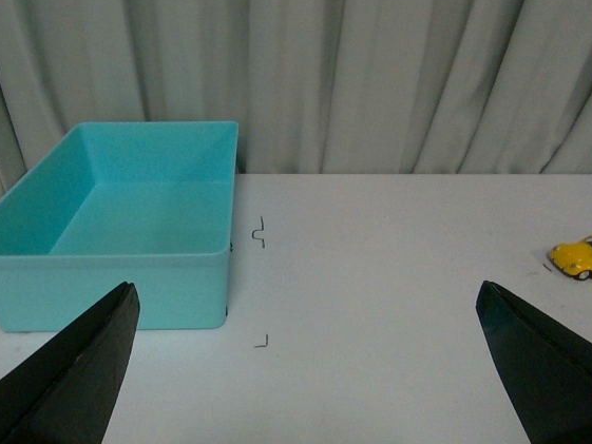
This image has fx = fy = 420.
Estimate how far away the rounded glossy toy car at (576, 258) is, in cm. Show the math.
Actual span ≈ 4.2 cm
Endpoints: (574, 243), (580, 280)
Span in the image = √((580 − 574)² + (280 − 243)²) = 37 px
Distance from the camera = focal length × actual span ÷ span in the image = 420 × 4.2 ÷ 37 = 47.7 cm
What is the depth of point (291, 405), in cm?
34.7
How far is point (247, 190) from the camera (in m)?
0.669
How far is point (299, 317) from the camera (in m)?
0.428
